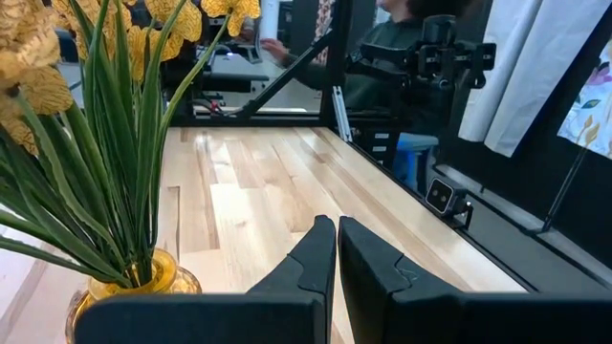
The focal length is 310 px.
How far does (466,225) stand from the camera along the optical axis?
0.448m

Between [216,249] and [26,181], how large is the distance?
25.5cm

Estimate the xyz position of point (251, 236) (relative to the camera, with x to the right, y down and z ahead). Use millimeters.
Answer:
(-69, 75, 379)

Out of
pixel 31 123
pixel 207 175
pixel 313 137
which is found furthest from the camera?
pixel 313 137

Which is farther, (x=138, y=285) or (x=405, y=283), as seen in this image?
(x=138, y=285)

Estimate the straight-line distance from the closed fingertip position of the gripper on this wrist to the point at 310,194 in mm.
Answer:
381

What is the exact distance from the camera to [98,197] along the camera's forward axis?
0.126m

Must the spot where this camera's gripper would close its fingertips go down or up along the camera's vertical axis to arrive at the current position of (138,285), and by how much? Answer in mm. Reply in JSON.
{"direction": "down", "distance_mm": 37}

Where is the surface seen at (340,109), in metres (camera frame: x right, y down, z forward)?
(0.080, -0.164, 0.773)

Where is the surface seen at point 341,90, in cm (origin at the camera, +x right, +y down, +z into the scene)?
(8.5, -21.8, 79.5)

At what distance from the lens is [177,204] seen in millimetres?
422

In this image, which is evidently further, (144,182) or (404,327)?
(144,182)

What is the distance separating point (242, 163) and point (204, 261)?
258mm

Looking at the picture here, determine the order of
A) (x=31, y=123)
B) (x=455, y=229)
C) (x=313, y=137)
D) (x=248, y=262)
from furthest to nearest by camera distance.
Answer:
(x=313, y=137)
(x=455, y=229)
(x=248, y=262)
(x=31, y=123)

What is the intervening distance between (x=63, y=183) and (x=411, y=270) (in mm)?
122

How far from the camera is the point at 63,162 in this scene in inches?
4.44

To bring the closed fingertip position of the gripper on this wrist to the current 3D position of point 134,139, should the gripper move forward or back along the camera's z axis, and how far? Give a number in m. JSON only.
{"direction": "forward", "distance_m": 0.026}

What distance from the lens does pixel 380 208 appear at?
475 mm

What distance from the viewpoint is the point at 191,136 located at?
65.4cm

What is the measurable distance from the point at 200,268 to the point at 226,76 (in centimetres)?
82.2

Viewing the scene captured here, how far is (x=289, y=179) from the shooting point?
1.740 ft

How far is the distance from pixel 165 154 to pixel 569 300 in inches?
23.56

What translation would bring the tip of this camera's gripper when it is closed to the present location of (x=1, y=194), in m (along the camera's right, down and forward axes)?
(-0.120, -0.012, 0.000)

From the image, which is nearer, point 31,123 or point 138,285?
point 31,123

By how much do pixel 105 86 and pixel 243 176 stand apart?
15.74 inches

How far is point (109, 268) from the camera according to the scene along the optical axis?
139mm

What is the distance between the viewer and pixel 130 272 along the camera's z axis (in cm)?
15.0
